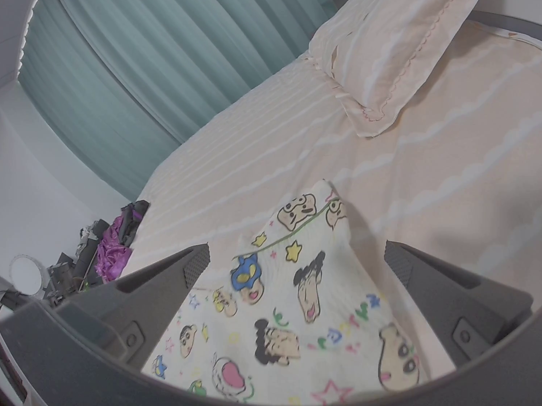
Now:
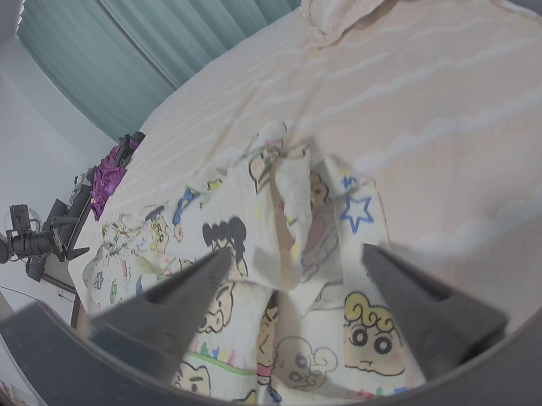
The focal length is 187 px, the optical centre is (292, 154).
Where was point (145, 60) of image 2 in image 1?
[147, 114]
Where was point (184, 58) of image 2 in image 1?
[186, 112]
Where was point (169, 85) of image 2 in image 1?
[173, 140]
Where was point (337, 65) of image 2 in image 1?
[413, 183]
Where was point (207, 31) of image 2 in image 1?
[209, 83]
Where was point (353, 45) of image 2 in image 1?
[420, 140]
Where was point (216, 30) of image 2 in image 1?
[218, 82]
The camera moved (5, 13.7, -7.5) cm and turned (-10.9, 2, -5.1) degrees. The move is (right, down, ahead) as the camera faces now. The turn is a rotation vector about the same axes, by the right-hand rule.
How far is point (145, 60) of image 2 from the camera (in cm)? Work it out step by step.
Same point in image 1: (147, 114)
Lens distortion: too large to triangulate
Estimated depth ≈ 132.5 cm
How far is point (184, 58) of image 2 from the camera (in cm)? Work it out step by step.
Same point in image 1: (186, 112)
Lens distortion: too large to triangulate
Estimated depth ≈ 137.5 cm
